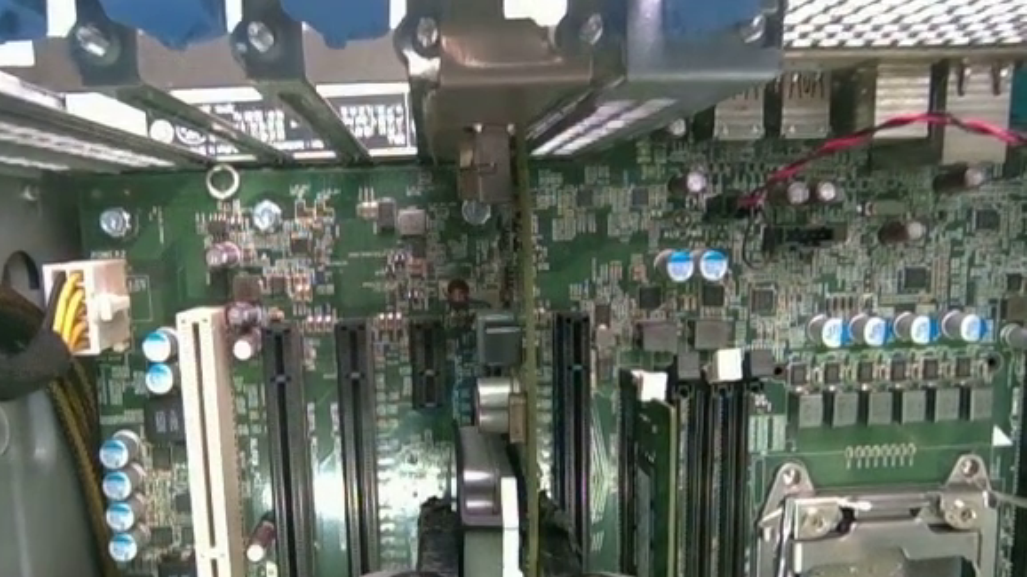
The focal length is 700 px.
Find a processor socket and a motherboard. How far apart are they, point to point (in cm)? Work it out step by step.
Processor socket: pixel (891, 567), depth ≈ 21.2 cm
Motherboard: pixel (780, 386), depth ≈ 20.6 cm
Difference in the image plane ≈ 6.7 cm
Depth difference = 21.2 - 20.6 = 0.6 cm
Straight-line distance = √(difference in the image plane² + depth difference²) = √(6.7² + 0.6²) = 6.7 cm
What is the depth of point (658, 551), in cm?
20.1
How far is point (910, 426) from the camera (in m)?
0.21
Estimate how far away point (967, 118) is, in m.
0.17
